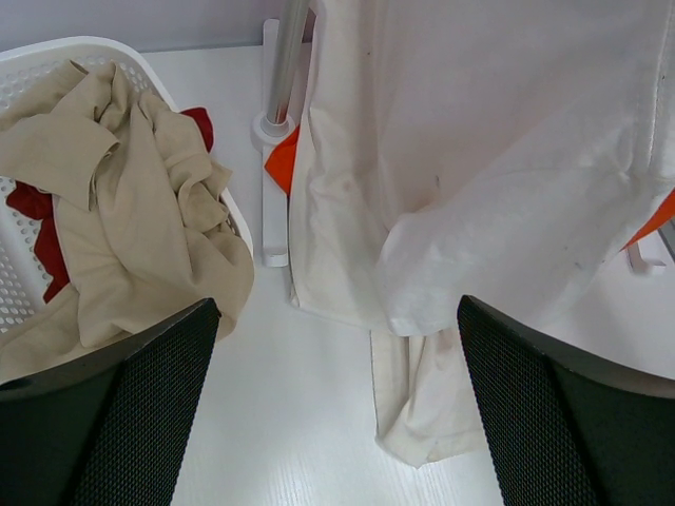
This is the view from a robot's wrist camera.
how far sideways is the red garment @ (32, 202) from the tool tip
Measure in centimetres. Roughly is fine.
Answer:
30 centimeters left
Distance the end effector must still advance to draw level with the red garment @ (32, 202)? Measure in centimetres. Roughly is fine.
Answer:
about 21 centimeters
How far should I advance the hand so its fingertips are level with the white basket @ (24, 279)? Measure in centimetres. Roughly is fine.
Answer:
about 17 centimeters
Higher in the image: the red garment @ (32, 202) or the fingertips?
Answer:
the red garment @ (32, 202)
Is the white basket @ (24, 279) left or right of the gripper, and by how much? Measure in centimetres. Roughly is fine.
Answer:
33 centimeters left
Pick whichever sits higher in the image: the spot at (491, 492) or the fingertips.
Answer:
the fingertips
